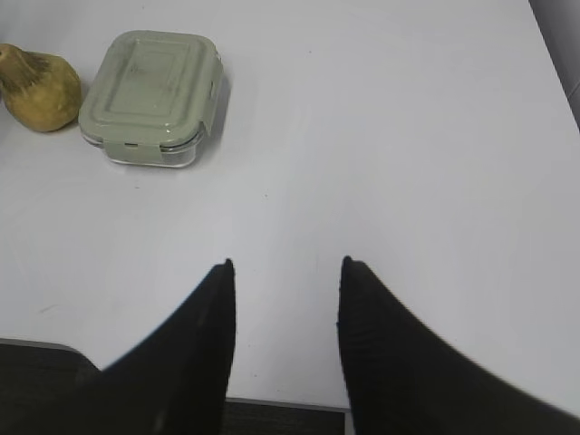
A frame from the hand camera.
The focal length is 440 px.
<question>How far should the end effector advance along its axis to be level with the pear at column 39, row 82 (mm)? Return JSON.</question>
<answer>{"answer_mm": 303}</answer>
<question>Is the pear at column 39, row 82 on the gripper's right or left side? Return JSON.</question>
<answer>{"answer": "left"}</answer>
